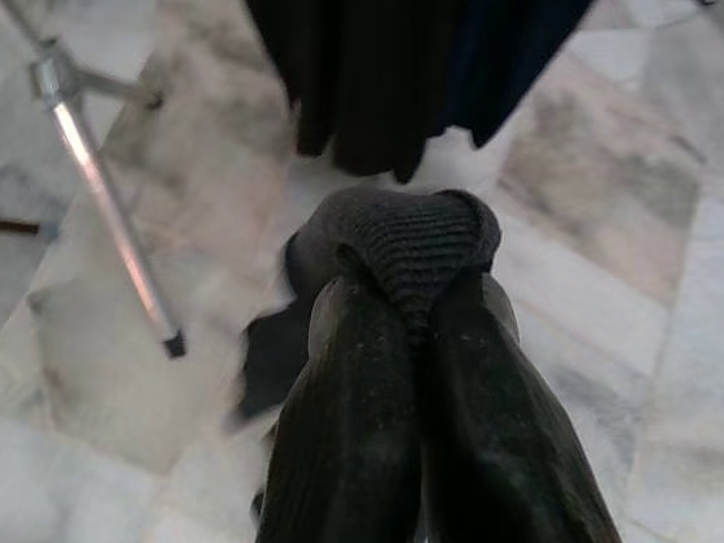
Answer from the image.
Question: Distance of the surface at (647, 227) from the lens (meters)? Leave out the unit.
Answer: 0.843

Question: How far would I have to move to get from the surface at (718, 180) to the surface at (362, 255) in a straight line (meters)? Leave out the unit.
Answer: 1.006

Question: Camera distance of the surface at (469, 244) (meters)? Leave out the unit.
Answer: 0.078

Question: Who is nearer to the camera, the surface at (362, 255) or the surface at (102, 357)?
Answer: surface at (362, 255)

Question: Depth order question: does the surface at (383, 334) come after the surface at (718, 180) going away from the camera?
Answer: no

